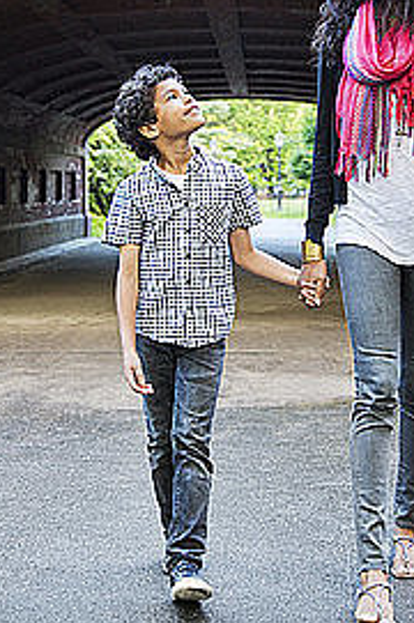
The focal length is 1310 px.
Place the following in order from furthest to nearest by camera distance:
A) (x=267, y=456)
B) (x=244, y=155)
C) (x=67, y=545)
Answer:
1. (x=244, y=155)
2. (x=267, y=456)
3. (x=67, y=545)

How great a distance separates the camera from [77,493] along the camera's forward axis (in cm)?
579

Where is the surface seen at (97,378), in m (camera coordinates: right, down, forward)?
(-0.78, 0.47, 9.51)

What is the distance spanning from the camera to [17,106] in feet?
81.0

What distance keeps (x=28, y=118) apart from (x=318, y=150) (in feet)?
73.9

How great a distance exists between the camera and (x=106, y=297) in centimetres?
1693

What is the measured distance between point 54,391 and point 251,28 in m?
13.3

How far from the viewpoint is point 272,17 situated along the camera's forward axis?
19406mm

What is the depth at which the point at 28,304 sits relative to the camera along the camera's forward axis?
52.7ft

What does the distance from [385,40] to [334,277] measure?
16.1 m

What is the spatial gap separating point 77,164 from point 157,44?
11371mm

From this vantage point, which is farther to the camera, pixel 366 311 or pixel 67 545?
pixel 67 545

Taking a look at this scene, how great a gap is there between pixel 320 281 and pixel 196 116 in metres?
0.66

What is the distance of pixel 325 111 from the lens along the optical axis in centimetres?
414

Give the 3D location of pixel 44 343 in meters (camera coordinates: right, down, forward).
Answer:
(-1.44, 0.28, 11.82)

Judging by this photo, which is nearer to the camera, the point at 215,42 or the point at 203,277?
the point at 203,277

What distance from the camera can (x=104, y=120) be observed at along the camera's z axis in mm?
34156

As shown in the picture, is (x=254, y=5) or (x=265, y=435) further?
(x=254, y=5)

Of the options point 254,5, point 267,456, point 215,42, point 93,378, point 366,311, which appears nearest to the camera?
point 366,311

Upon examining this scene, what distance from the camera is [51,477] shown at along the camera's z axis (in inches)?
242

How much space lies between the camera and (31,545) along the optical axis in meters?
4.91

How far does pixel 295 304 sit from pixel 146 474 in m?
9.51

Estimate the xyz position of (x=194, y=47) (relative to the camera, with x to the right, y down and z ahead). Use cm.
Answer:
(-24, -480, 2357)
